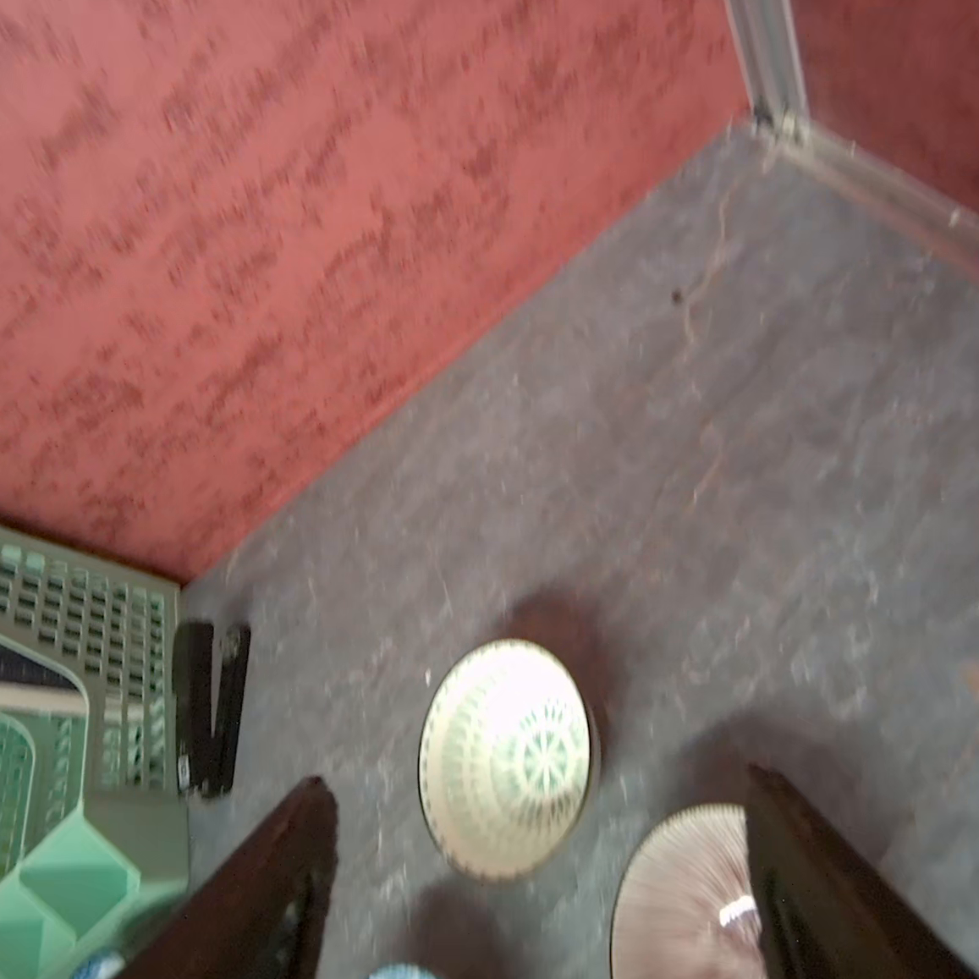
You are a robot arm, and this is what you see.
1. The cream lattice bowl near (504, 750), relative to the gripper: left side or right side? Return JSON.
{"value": "left"}
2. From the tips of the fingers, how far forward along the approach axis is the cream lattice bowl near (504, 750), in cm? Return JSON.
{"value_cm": 20.0}
